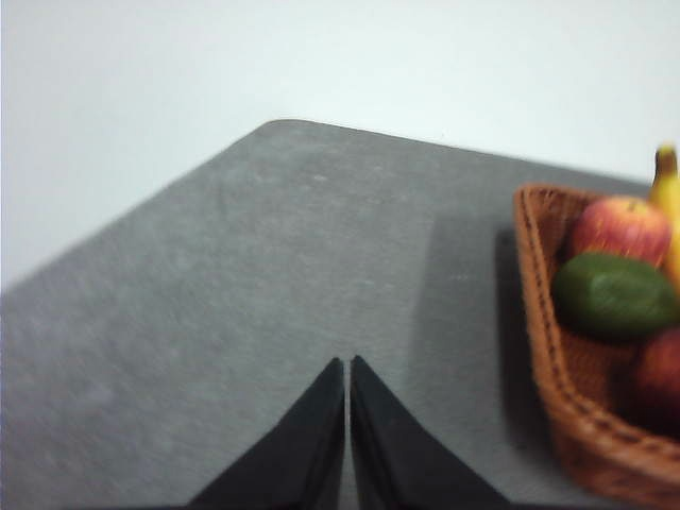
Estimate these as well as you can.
If I draw an arrow from the red-yellow apple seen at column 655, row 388 to the gripper, does it point right or left?
left

Would the red-yellow apple need a longer hook than the banana to pull it in to the camera?
no

